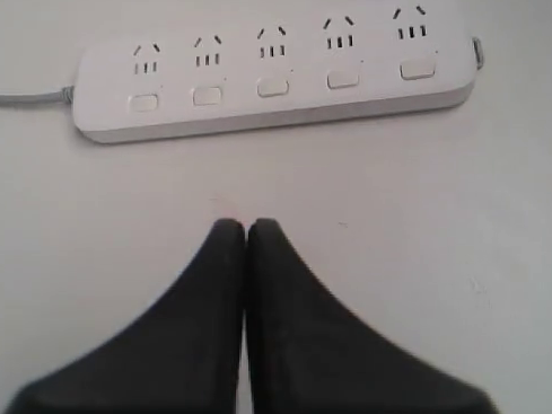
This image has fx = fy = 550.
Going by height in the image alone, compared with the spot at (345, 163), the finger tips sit lower.
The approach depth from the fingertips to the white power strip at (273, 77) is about 21.4 centimetres.
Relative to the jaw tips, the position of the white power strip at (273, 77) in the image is higher.
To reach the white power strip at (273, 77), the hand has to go right.
